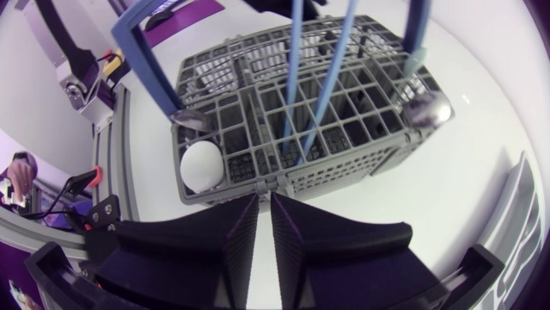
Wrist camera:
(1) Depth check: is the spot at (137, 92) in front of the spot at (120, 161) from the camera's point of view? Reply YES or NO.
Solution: NO.
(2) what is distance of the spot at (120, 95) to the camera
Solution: Approx. 323mm.
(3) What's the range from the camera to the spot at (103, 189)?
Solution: Approx. 221mm.
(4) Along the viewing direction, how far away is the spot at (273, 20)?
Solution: Approx. 391mm.
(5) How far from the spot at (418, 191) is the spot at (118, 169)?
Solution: Approx. 426mm.
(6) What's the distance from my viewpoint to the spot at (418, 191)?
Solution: Approx. 188mm.
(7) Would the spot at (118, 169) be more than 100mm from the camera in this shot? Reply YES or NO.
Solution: YES.
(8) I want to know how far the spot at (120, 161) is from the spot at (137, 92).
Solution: Approx. 196mm.
